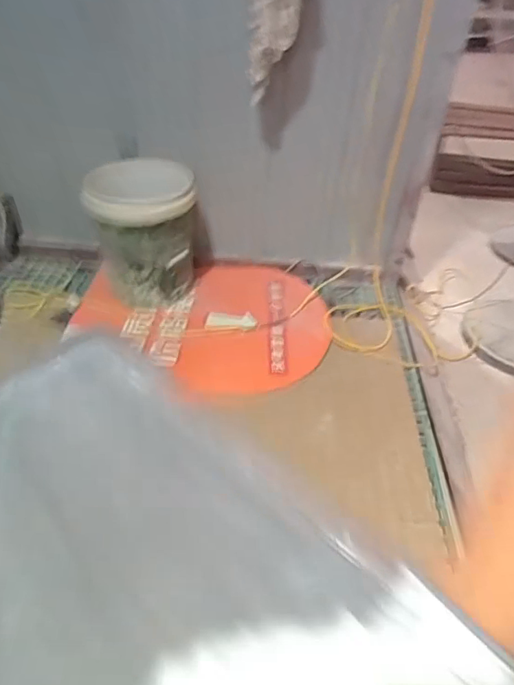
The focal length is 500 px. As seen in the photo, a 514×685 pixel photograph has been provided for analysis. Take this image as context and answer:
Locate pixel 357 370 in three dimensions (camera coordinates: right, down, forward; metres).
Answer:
(0.282, 0.080, 1.408)

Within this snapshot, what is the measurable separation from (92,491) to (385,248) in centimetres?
162.7

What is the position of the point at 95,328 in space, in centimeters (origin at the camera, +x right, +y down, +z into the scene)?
(-53.7, -4.7, 167.2)

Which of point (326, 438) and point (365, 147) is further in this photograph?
point (365, 147)

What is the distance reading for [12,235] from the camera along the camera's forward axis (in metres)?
1.755

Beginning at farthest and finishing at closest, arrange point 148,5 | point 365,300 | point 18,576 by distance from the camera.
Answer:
point 365,300
point 148,5
point 18,576

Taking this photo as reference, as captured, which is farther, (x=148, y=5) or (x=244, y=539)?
(x=148, y=5)

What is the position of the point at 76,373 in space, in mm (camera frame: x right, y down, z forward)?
(-168, 28, 467)

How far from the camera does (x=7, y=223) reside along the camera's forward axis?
5.694 ft

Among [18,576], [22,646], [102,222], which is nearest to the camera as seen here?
[22,646]

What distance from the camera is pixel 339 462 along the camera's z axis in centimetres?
120.0

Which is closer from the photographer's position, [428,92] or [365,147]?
[428,92]

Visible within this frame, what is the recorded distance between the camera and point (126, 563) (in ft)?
1.059

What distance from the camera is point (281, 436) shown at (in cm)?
123.9

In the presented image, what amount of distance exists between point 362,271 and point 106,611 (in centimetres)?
158.7

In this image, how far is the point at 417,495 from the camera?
1151 mm

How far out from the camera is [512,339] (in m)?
1.652

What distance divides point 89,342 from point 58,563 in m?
0.226

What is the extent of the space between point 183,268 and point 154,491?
132.1 centimetres

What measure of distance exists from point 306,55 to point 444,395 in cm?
101.4

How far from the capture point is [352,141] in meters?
1.740

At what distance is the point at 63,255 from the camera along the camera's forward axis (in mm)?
1820

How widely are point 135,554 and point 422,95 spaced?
52.59 inches
